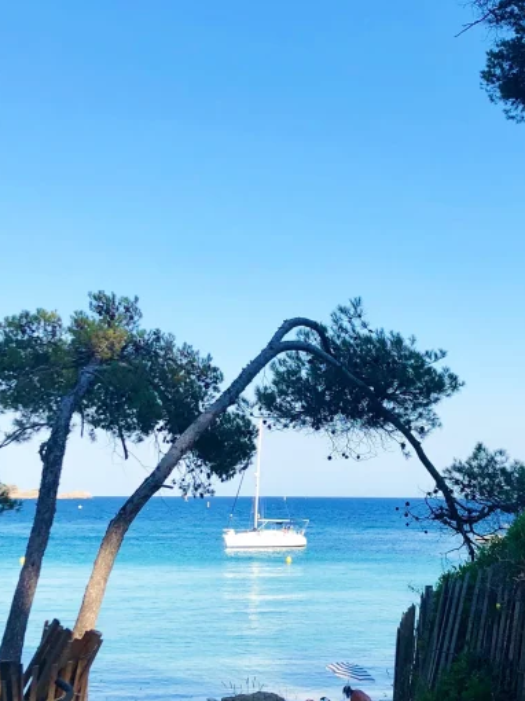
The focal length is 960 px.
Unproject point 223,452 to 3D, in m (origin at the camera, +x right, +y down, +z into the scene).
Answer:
(-0.52, 1.41, 13.22)

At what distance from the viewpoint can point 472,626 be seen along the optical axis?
641 cm

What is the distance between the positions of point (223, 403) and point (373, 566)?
44.5 m

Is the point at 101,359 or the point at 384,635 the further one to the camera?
the point at 384,635

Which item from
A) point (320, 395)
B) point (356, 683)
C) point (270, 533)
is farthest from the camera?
point (270, 533)

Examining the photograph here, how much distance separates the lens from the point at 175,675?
2163 cm

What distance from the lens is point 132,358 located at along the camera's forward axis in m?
12.8

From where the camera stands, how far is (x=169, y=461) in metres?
11.3

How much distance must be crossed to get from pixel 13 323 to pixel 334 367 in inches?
168

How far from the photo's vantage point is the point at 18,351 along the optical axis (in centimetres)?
1268

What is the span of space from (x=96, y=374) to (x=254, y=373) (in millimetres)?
2065

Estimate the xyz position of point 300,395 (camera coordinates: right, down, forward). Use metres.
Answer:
(0.50, 0.58, 12.41)

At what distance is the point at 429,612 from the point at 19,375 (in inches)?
272

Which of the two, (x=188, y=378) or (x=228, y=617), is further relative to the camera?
(x=228, y=617)

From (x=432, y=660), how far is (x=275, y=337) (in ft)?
17.4

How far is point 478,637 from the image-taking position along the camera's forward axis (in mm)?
6247

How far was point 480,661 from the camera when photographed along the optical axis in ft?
20.0

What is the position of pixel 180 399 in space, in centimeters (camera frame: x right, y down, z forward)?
(-106, 65, 1281)

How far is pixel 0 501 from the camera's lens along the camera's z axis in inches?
509

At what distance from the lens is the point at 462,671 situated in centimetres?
604

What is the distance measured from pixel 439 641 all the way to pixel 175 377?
6.43m

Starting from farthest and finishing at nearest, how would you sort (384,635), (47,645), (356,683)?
(384,635), (356,683), (47,645)

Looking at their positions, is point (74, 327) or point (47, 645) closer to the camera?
point (47, 645)
